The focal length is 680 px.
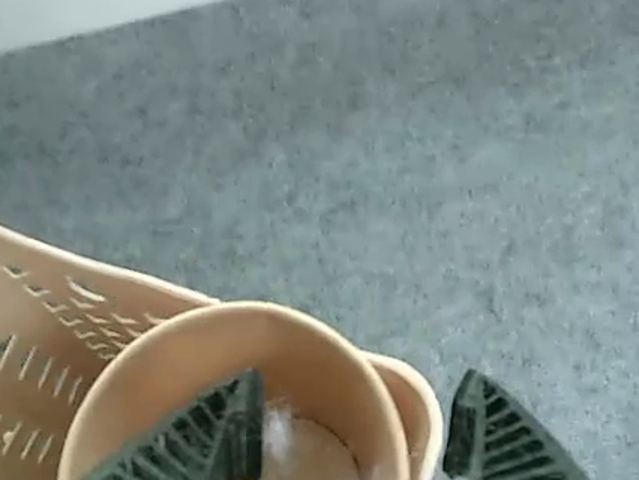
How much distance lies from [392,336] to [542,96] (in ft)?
0.54

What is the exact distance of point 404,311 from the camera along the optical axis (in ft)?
1.09

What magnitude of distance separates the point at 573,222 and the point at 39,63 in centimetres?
31.9

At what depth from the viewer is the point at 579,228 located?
35.2 centimetres

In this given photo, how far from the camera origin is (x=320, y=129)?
0.38 metres

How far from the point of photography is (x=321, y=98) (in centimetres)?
39.3

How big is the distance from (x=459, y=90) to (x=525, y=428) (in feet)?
1.01

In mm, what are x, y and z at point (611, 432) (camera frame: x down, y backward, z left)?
(85, -307, -128)

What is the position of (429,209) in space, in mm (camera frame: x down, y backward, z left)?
(-16, -358, -57)

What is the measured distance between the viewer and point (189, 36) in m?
0.42

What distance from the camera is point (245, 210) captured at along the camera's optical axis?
0.36 metres

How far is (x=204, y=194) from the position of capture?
370mm

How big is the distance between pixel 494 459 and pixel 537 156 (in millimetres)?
294

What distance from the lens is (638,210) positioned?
1.171 feet

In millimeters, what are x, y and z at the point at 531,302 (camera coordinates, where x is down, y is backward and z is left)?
(30, -334, -102)

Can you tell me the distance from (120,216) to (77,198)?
0.03 metres

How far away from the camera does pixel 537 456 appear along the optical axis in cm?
10.3

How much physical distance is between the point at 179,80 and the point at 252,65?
4.4 cm
